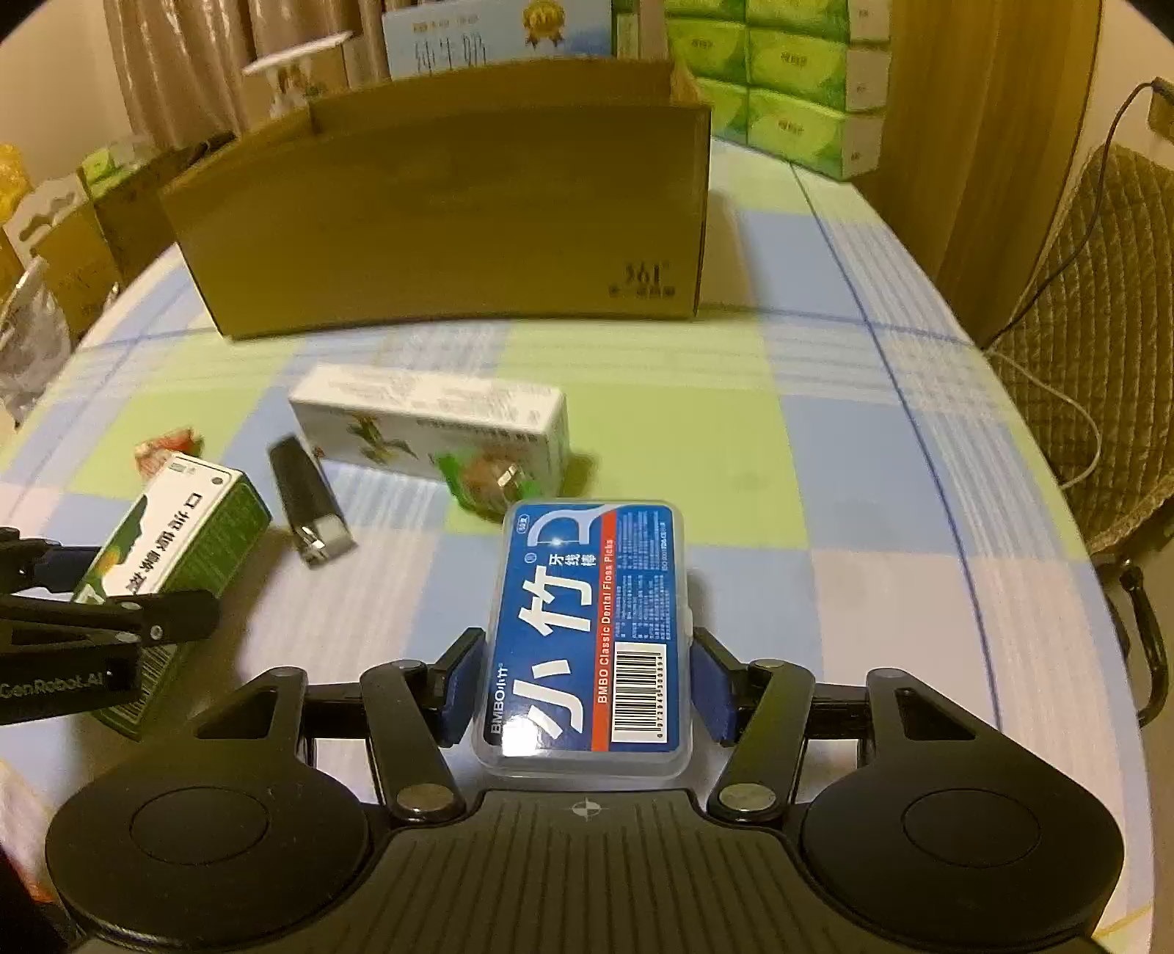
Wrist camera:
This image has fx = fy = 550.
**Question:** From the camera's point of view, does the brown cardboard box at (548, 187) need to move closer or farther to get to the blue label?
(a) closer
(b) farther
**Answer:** a

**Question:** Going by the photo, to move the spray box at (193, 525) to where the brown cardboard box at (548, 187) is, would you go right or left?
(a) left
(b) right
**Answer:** b

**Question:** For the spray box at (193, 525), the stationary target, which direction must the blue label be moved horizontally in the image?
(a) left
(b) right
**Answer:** a

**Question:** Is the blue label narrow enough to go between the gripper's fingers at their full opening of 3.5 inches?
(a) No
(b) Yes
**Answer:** b

